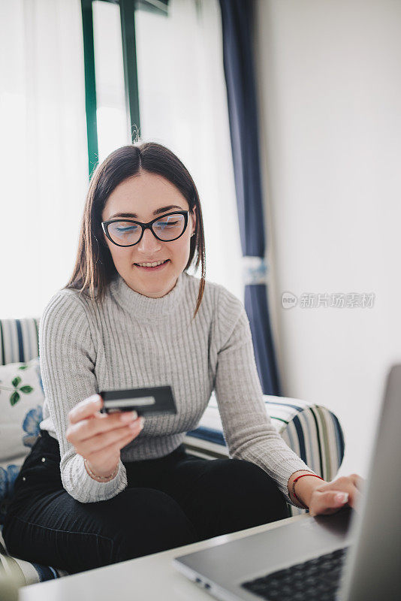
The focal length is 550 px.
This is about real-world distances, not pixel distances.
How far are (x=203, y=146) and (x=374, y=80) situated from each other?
2.75 feet

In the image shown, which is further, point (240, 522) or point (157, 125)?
point (157, 125)

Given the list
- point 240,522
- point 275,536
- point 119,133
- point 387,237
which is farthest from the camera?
point 119,133

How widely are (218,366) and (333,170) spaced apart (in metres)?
1.39

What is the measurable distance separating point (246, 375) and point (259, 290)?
1478 mm

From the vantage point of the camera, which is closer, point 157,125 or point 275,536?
point 275,536

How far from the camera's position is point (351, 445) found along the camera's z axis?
2.27 meters

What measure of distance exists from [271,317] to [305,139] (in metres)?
0.85

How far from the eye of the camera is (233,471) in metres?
0.99

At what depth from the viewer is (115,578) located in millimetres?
528

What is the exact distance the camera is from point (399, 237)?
2004mm

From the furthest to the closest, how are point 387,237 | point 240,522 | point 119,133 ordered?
point 119,133
point 387,237
point 240,522

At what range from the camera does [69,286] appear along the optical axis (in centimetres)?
114

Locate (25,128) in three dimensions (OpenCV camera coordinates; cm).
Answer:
(-68, -67, 212)

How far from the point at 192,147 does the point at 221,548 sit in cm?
220

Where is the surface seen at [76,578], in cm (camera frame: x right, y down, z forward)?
(-12, 27, 53)

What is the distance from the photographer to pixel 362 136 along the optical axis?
2.15 metres

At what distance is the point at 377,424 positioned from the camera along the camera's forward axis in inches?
15.9

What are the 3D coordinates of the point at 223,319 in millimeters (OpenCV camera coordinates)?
(51, 43, 1228)

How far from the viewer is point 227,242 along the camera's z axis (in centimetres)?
258

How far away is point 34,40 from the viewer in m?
2.16

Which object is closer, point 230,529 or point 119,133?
point 230,529

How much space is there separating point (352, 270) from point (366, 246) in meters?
0.12
